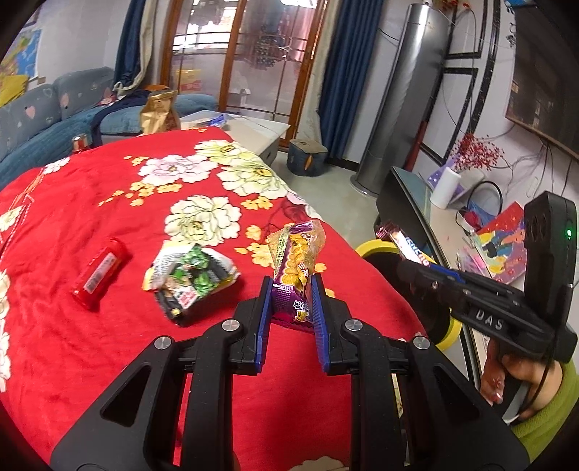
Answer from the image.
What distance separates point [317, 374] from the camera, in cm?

17.3 centimetres.

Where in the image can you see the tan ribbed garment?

No tan ribbed garment visible.

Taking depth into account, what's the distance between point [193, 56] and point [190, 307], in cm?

276.6 centimetres.

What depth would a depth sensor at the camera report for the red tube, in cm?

17.7 centimetres.

